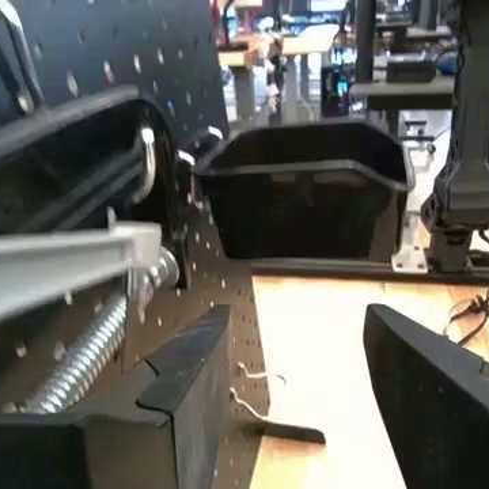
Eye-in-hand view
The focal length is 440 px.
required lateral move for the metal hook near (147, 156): left
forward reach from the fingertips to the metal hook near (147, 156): 8 cm
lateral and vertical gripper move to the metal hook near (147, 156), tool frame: left 6 cm; up 3 cm
